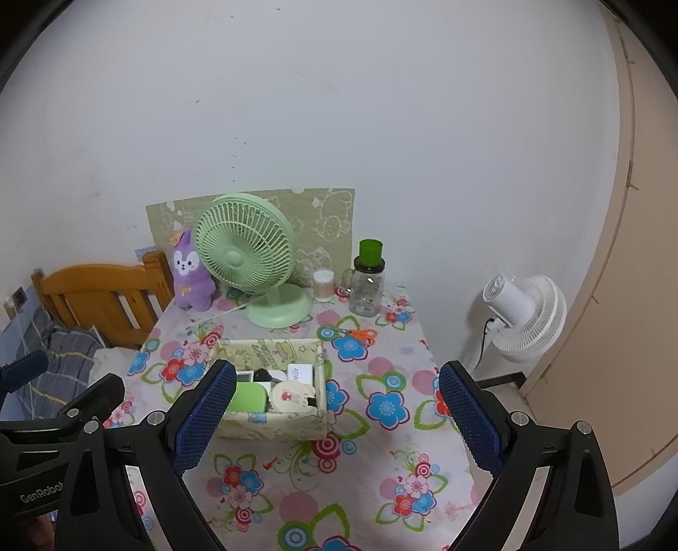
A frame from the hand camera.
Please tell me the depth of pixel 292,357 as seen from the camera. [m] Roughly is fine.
approx. 0.47 metres
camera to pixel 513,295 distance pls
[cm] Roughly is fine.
approx. 62 centimetres
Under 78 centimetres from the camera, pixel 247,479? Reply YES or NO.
YES
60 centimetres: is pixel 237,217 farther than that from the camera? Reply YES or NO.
NO
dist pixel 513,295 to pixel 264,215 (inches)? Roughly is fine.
approx. 27 inches
